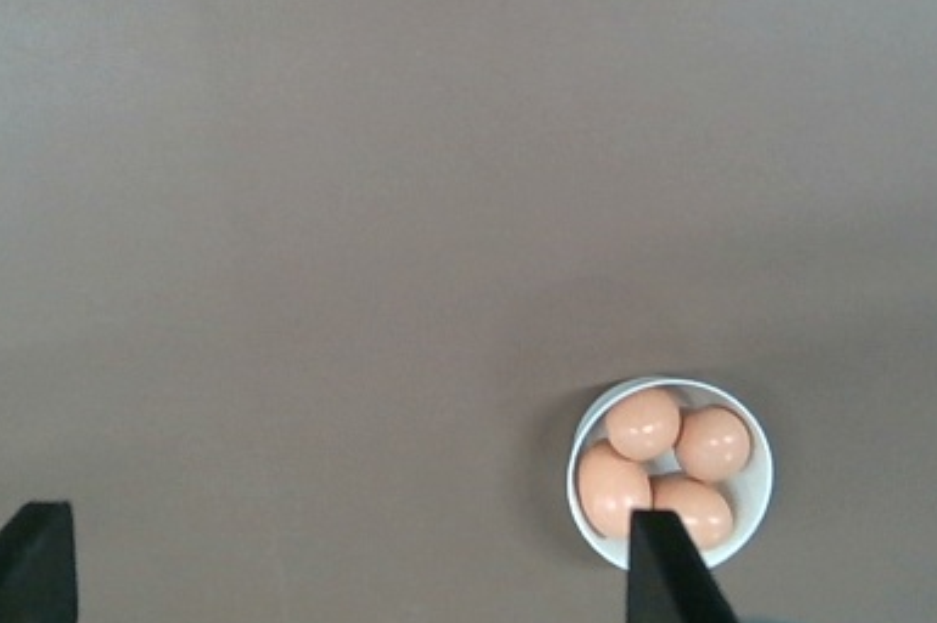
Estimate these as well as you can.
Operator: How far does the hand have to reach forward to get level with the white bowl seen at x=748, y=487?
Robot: 35.8 cm forward.
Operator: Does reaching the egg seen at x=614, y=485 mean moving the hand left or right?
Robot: Right, I think.
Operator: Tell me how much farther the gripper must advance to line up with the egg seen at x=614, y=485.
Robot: Close to 35.0 cm.
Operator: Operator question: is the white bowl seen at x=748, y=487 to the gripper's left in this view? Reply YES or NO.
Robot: NO
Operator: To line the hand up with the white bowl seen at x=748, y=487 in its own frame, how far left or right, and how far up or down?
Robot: The gripper should go 20.2 cm right and 15.6 cm down.
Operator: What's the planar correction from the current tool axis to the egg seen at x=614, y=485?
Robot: The sideways and vertical offset from the gripper's axis to the egg seen at x=614, y=485 is 12.3 cm right and 15.1 cm down.
